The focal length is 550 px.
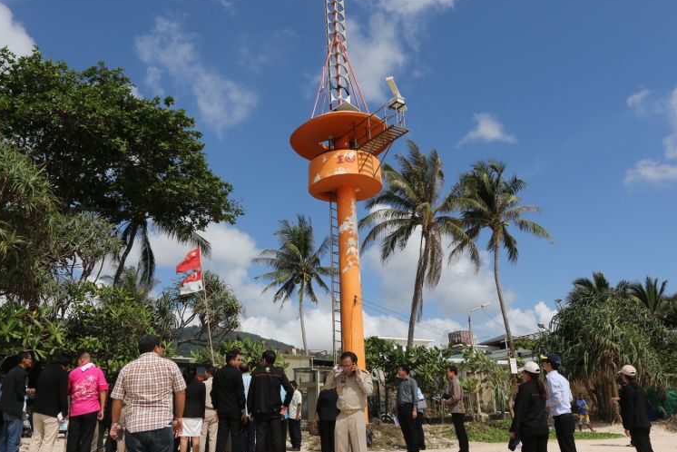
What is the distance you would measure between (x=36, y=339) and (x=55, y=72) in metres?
13.1

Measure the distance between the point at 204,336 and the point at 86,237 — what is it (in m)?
13.3

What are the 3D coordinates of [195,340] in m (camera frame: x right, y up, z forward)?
(-6.61, -5.31, 25.21)

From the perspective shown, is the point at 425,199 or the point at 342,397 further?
the point at 425,199

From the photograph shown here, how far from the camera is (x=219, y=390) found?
789 centimetres

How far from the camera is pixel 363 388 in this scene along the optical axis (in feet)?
22.6

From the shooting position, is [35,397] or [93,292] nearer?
[35,397]

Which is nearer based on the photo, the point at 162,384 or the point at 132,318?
the point at 162,384

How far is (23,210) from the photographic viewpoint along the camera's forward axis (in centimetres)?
1295

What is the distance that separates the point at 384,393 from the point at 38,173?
1373cm

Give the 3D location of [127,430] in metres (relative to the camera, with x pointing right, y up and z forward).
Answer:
(-1.83, -1.77, 4.71)

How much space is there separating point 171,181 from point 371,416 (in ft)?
40.0

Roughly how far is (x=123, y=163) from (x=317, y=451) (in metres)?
16.2

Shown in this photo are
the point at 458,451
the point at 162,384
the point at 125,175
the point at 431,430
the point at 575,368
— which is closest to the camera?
the point at 162,384

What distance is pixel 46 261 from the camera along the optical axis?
1682cm

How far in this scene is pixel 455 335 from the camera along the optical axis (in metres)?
45.1

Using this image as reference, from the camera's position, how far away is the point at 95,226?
64.5ft

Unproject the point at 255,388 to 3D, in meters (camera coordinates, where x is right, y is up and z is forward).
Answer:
(-1.22, -2.40, 8.05)

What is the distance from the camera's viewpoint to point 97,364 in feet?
50.8

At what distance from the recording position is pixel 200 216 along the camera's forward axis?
24901 millimetres

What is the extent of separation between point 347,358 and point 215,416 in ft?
10.6

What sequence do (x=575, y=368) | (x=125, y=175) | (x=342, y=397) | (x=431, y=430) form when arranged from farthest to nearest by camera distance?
(x=125, y=175) > (x=575, y=368) > (x=431, y=430) > (x=342, y=397)

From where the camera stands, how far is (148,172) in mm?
22715
